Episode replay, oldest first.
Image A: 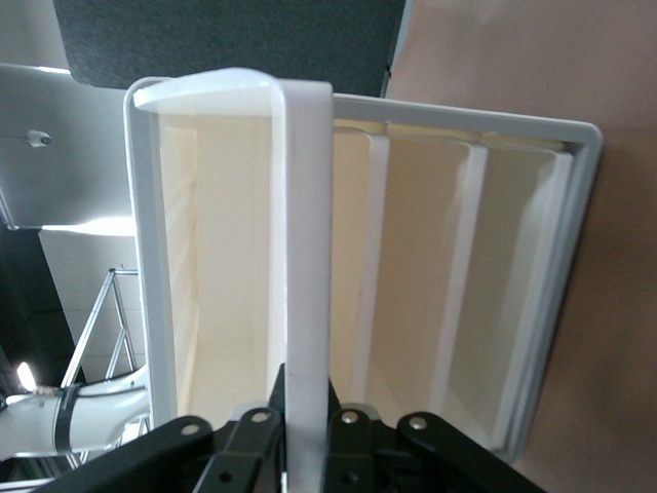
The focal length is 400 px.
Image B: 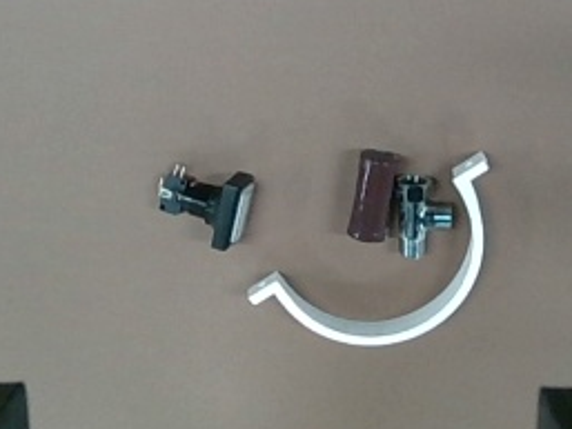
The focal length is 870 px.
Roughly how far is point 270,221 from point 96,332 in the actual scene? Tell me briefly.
Estimated: 164 millimeters.
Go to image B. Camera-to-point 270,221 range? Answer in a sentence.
The camera is 643 millimeters from point 270,221.
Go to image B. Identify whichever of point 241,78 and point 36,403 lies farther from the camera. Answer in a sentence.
That's point 36,403.
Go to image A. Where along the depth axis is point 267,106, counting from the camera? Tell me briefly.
137 millimeters.
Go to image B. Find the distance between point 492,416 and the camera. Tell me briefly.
About 682 millimeters from the camera.
